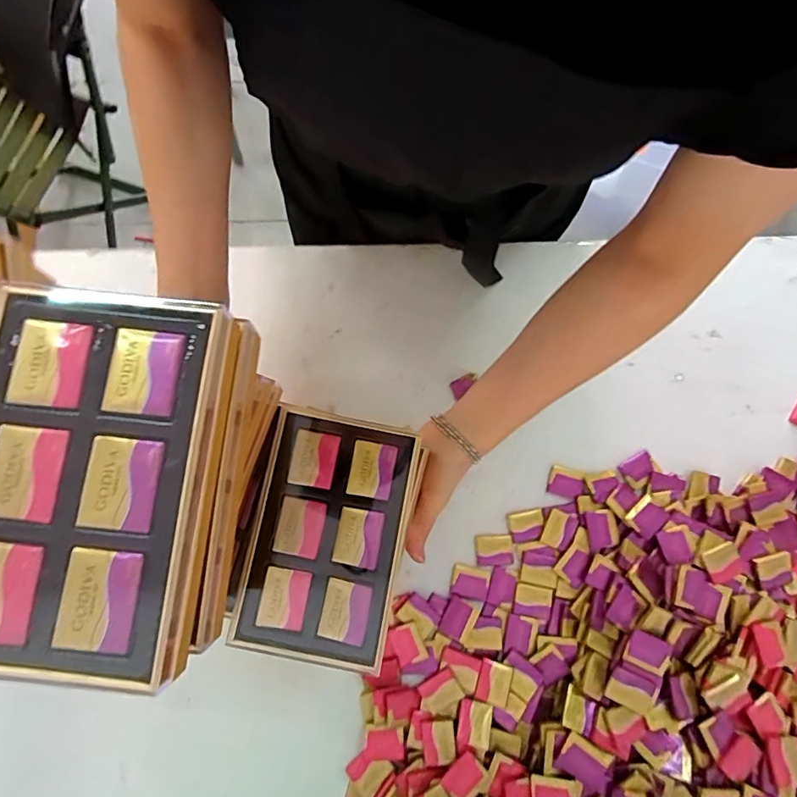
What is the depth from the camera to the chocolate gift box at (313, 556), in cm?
34.7
